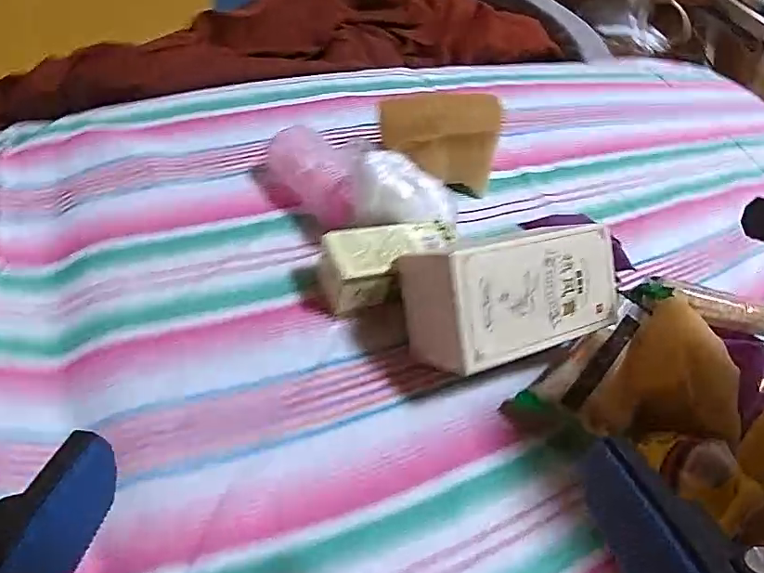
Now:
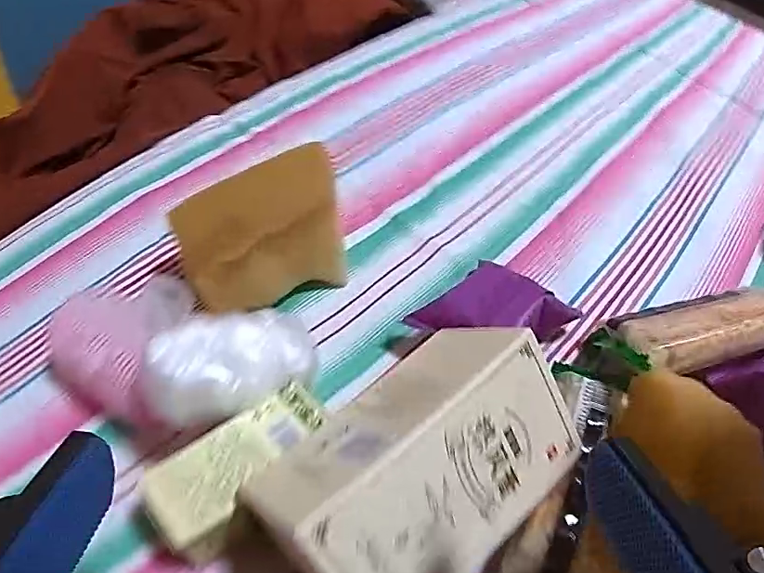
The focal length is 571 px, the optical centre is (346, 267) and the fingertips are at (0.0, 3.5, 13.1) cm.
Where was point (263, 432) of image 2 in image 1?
[417, 238]
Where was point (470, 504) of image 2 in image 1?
[545, 305]
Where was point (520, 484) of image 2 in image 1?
[575, 313]
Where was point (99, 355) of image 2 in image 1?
[313, 161]
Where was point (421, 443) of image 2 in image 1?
[530, 244]
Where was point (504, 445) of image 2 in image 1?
[574, 280]
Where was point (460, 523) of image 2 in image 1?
[537, 313]
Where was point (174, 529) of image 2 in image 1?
[343, 267]
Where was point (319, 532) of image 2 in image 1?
[463, 259]
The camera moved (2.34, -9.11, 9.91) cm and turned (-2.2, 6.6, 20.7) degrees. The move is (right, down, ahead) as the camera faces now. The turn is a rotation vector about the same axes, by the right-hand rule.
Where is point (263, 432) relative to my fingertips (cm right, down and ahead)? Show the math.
In image 1: (417, 238)
Lens distortion: small
With the camera's turn undone = (417, 238) rotated by (2.2, -6.6, -20.7) degrees = (334, 205)
Parallax in y = 205 - 432 = -227 px
Pixels from centre = 205 - 267 = -62 px
Depth = (focal length * move down - pixels from centre * move ahead) / parallax = (571 * (-9.11) - (-62) * 9.91) / (-227) = (-5201.81 - (-614.42)) / (-227) = -4587.39 / (-227) = 20.2 cm
Right of the camera: about -3.0 cm
Down from the camera: about 6.1 cm
Offset = (right, down, depth) - fingertips = (-3.0, 6.1, 20.2) - (0.0, 3.5, 13.1) = (-3.0, 2.6, 7.1) cm
Between the fingers? no
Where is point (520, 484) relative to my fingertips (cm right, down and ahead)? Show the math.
In image 1: (575, 313)
Lens distortion: too large to triangulate
Depth: about 16.6 cm
Right of the camera: about 5.5 cm
Down from the camera: about 6.9 cm
Offset = (right, down, depth) - fingertips = (5.5, 6.9, 16.6) - (0.0, 3.5, 13.1) = (5.5, 3.4, 3.5) cm
Between the fingers? no
